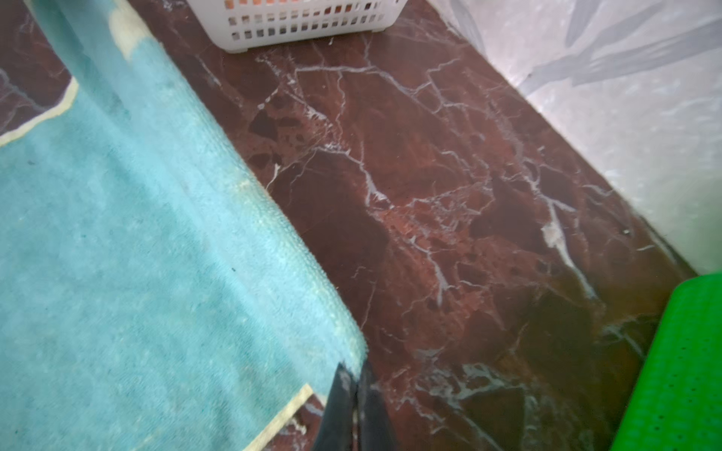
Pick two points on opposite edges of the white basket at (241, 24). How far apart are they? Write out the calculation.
Actual span ≈ 17.9 cm
Edge pixels: (202, 26), (388, 26)
Span in the image = 388 - 202 = 186 px
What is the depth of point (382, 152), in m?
0.227
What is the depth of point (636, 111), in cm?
24.7
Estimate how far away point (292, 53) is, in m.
0.253
